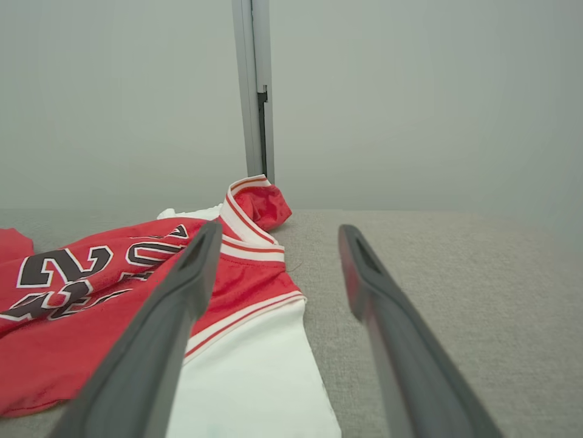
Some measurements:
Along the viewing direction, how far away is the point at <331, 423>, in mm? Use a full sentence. From the lens, the point at <331, 423> is about 173 mm away.
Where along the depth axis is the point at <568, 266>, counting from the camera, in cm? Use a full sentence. From the lens, the point at <568, 266> is about 30.8 cm away.
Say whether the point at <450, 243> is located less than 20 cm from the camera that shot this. no
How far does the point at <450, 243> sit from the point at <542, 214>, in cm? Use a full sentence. Going straight from the point at <542, 214> to the point at <450, 243> covers 52.5 cm.
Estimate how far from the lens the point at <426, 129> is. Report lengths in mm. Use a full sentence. The camera sees the point at <426, 129> at a depth of 617 mm.
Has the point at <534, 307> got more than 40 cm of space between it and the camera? no
